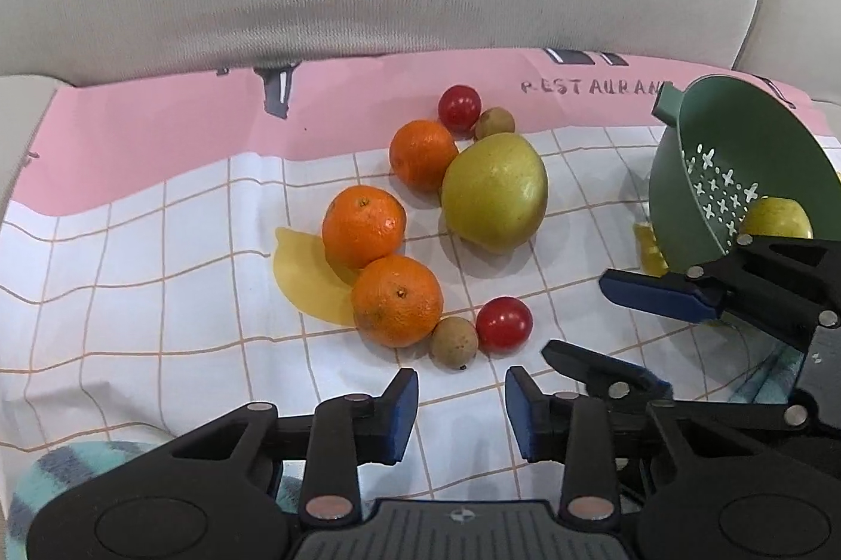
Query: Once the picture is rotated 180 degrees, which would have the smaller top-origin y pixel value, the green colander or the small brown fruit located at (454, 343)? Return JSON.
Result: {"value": "the small brown fruit"}
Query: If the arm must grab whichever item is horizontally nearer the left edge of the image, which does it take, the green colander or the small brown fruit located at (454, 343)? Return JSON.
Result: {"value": "the small brown fruit"}
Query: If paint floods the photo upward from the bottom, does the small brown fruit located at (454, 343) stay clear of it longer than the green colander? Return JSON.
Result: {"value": "no"}
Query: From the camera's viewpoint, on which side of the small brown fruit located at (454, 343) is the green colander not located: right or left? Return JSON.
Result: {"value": "left"}
